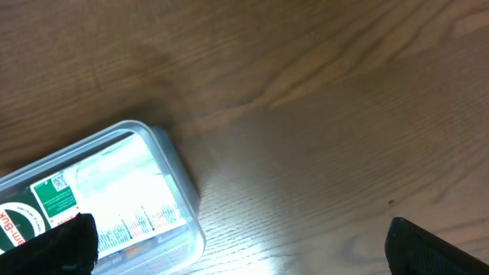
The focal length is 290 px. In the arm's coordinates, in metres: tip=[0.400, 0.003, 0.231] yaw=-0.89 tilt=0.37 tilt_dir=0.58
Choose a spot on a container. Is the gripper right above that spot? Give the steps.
Container: pixel (114, 177)
Spot straight below the gripper: (234, 150)
Gap right in the picture ≈ -0.112 m
Gap up in the picture ≈ -0.019 m
Picture right, in the arm's axes = (cos(yaw), sin(yaw)) = (cos(-0.89), sin(-0.89)) = (0.629, -0.777)
Picture up, in the arm's axes = (-sin(yaw), cos(yaw)) = (0.777, 0.629)
Move = gap right × picture right + gap up × picture up = -0.112 × (0.629, -0.777) + (-0.019) × (0.777, 0.629) = (-0.085, 0.075) m
New position = tip + move = (0.400, 0.003) + (-0.085, 0.075) = (0.315, 0.078) m
Length of the move = √((-0.085)² + 0.075²) = 0.113 m
Lined up (within 0.02 m)? 0.113 ≥ 0.02, so no
